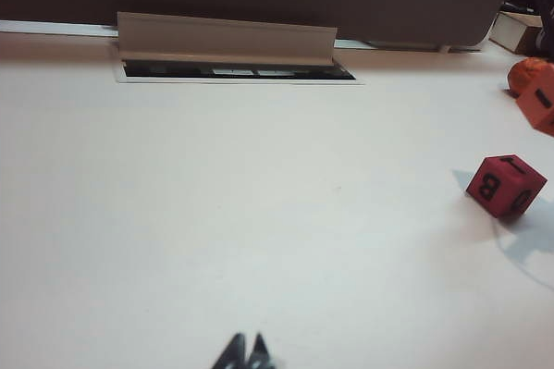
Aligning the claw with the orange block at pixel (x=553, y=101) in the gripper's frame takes 262 mm right and 51 mm down.
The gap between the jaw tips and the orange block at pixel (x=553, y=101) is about 429 mm.
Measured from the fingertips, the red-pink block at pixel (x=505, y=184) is 446 mm away.
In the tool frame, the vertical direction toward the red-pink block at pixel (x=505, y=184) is down.
